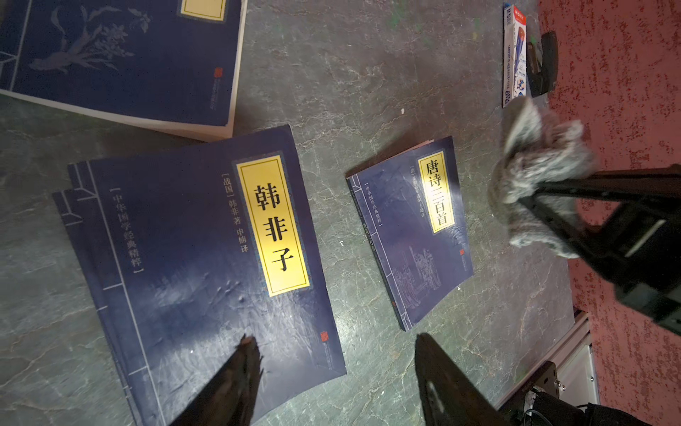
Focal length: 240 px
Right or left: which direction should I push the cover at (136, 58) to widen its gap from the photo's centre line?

Left

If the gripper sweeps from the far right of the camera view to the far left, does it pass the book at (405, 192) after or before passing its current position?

Before

